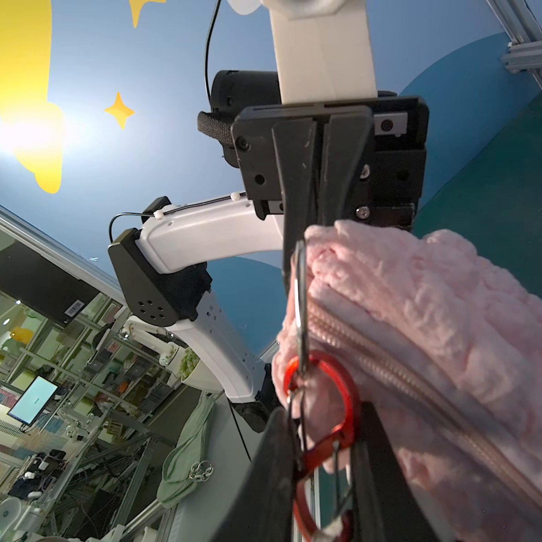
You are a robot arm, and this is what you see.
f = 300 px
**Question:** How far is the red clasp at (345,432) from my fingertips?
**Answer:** 0.023 m

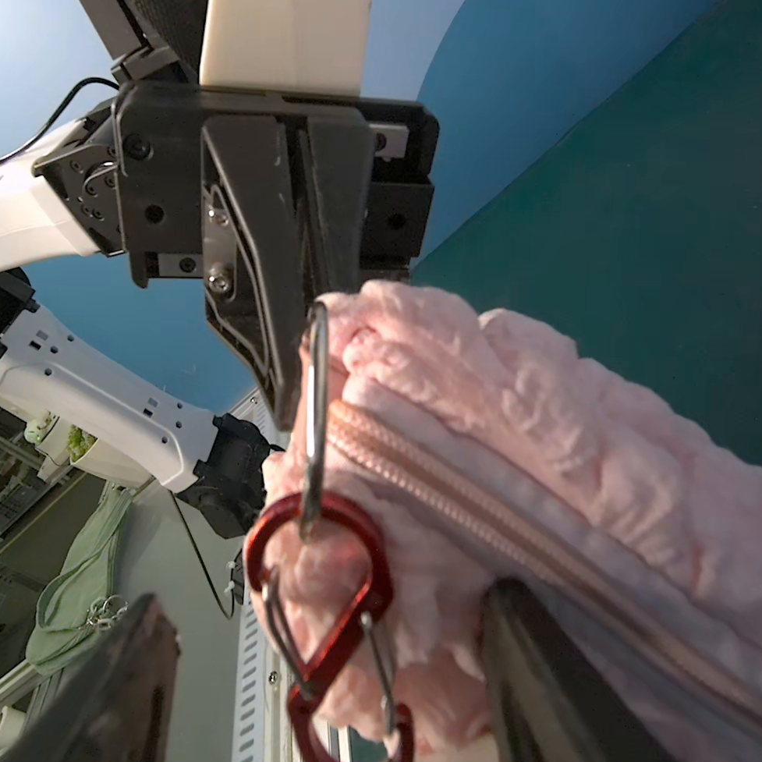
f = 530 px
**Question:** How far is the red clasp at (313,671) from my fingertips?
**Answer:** 0.009 m

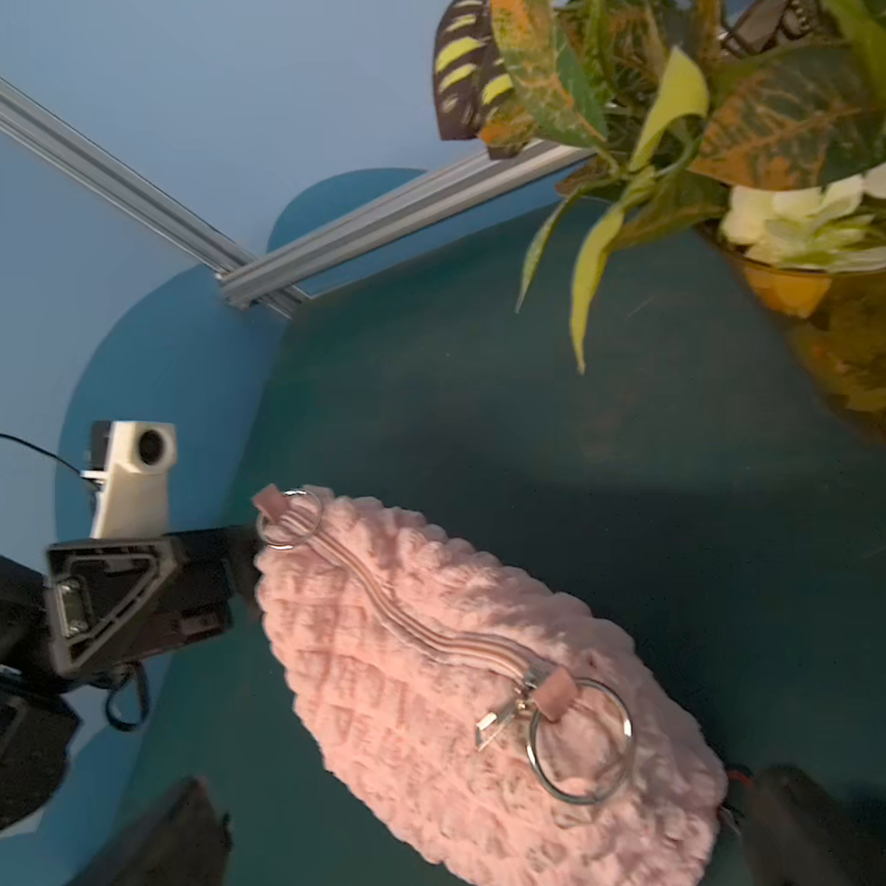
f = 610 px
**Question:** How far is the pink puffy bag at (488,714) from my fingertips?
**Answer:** 0.184 m

